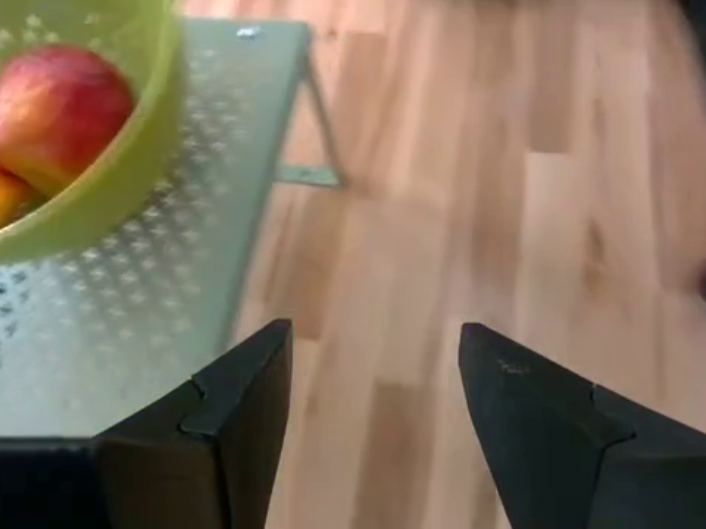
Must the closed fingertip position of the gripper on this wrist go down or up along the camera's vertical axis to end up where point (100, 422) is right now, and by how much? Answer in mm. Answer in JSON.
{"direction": "down", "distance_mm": 44}

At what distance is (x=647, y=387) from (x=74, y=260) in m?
0.339

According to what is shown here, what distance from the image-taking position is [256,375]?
0.251 feet

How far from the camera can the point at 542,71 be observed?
404 mm

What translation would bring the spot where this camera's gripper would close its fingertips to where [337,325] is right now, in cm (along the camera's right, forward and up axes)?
(-1.7, 23.6, -2.4)

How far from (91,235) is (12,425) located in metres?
0.091

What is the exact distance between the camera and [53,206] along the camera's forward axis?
0.472ft

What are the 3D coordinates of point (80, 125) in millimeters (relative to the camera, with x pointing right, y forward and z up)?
(-103, 175, 52)

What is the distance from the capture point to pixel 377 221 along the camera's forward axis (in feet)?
1.222

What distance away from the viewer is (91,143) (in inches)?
7.02

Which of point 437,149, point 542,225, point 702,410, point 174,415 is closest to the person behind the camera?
point 174,415

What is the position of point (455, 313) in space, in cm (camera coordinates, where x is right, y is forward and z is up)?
(7.2, 33.8, -3.5)

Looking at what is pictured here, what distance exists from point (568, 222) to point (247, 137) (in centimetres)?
24.4

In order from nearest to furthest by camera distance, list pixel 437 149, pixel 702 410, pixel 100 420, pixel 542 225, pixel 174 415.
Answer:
pixel 174 415 → pixel 100 420 → pixel 702 410 → pixel 542 225 → pixel 437 149

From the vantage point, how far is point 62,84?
174mm

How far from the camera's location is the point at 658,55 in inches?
15.58

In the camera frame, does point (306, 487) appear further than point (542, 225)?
No

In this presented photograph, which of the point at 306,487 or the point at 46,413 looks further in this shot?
the point at 306,487

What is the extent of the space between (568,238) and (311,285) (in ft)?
0.625

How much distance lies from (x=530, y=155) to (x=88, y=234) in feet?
1.054

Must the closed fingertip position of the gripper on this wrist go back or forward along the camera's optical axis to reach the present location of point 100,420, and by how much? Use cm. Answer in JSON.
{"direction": "forward", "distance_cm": 7.6}

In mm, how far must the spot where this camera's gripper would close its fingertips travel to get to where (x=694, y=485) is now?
69

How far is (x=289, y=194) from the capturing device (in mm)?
392

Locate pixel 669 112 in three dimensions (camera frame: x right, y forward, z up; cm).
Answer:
(24.5, 37.5, 11.8)

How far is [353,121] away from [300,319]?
0.586 ft

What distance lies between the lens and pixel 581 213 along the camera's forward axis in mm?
354

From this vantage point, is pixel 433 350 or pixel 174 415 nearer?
pixel 174 415
